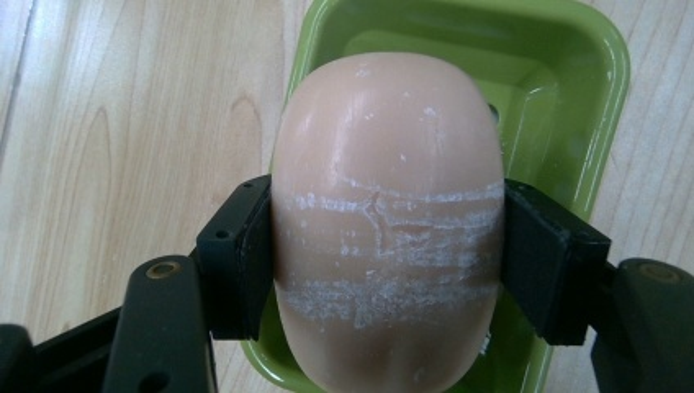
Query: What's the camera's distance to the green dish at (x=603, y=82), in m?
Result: Roughly 0.095 m from the viewpoint.
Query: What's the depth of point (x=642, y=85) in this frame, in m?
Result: Roughly 0.123 m.
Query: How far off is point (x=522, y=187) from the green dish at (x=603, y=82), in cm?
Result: It comes to 3.9 cm.
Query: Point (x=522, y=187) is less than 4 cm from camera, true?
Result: No
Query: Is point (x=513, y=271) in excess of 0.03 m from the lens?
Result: Yes
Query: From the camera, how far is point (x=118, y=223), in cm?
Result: Close to 15.3 cm.
